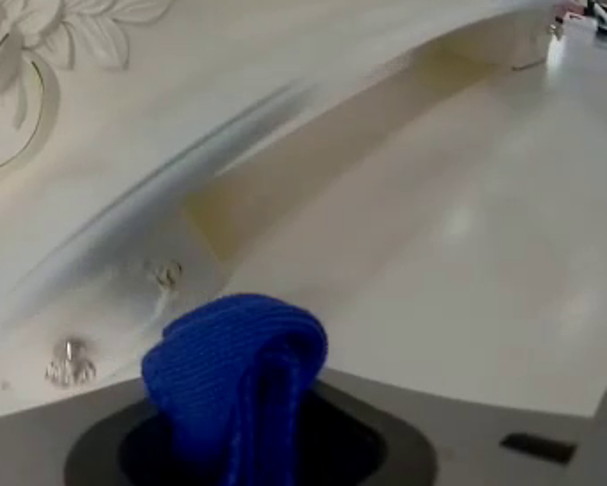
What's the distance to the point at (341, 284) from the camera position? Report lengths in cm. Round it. 15 cm
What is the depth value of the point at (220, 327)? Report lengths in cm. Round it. 7 cm
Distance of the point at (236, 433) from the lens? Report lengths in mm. 70 mm
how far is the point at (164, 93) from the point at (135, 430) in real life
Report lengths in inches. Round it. 8 in
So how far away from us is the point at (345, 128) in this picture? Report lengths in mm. 222 mm
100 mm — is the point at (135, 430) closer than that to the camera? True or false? true
